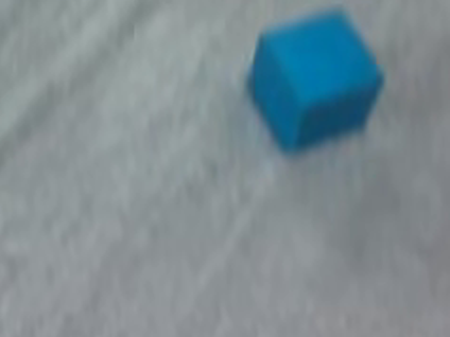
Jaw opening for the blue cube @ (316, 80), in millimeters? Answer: The physical width of the blue cube @ (316, 80) comes out to 55 mm.
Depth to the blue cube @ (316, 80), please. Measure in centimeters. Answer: The blue cube @ (316, 80) is at a depth of 48.1 cm.
